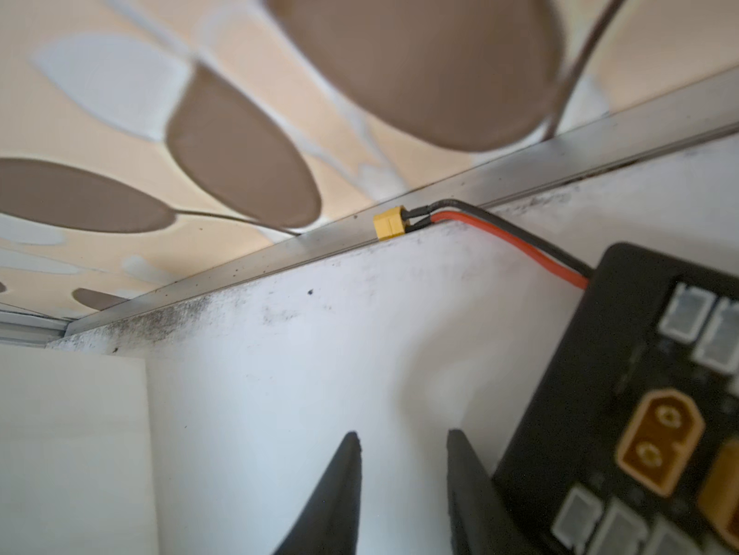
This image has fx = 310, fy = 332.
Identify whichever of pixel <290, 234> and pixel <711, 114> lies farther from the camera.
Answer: pixel <290, 234>
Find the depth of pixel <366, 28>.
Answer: approx. 0.099 meters
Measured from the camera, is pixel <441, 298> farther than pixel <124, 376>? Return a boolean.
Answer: false
